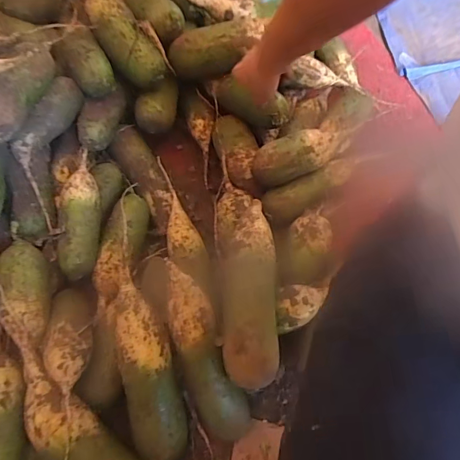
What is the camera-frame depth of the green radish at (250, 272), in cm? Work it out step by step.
Edges: (240, 189), (253, 390)
True size across the line of sight ≈ 27.8 cm
Apparent size = √((253 − 240)² + (390 − 189)²) = 201 px
Focal length ≈ 400 px
Distance from the camera = focal length × true size / apparent size = 400 × 27.8 / 201 = 55.3 cm
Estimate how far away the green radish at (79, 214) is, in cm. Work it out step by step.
Edges: (80, 148), (80, 278)
True size across the line of sight ≈ 19.4 cm
Apparent size = 278 − 148 = 130 px
Distance from the camera = focal length × true size / apparent size = 400 × 19.4 / 130 = 59.7 cm
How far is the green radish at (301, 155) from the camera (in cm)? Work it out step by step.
Edges: (253, 175), (339, 137)
True size across the line of sight ≈ 15.0 cm
Apparent size = √((339 − 253)² + (175 − 137)²) = 94 px
Distance from the camera = focal length × true size / apparent size = 400 × 15.0 / 94 = 63.8 cm
